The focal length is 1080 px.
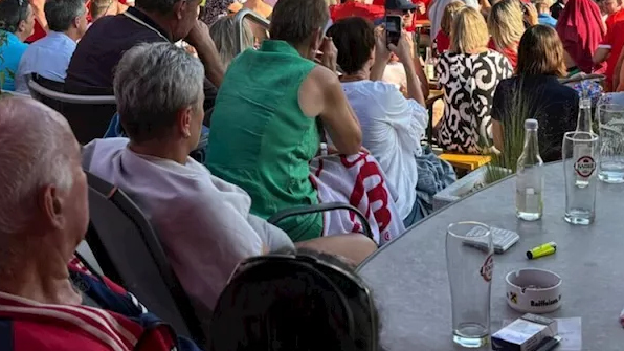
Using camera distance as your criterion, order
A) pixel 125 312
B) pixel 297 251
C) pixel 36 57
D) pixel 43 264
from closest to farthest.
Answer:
pixel 297 251 → pixel 43 264 → pixel 125 312 → pixel 36 57

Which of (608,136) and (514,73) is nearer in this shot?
(608,136)

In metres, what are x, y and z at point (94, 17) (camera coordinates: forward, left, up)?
(7.39, 1.49, 1.08)

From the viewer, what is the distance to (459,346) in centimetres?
232

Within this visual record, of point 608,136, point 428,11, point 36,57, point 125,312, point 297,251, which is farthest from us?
point 428,11

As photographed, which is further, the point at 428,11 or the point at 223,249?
the point at 428,11

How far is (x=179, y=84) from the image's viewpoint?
9.64 feet

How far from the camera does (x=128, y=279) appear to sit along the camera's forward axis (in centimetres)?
308

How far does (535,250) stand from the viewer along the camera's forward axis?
279 cm

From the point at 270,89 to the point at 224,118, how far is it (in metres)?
0.19

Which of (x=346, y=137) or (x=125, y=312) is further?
(x=346, y=137)

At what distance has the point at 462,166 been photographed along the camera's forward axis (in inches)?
206

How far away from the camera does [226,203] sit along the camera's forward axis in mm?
2902

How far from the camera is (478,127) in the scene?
18.7ft

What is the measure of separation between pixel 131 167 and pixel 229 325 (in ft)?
5.14

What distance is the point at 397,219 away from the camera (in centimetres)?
419

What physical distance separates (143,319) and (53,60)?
151 inches

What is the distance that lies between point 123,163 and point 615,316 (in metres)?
1.36

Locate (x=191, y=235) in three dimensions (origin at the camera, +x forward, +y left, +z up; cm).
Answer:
(288, 32, -16)

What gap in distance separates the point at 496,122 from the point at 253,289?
138 inches

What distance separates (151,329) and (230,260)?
84 cm

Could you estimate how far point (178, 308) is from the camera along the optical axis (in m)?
2.90

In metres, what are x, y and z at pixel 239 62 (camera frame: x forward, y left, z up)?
(3.75, 0.25, 0.39)
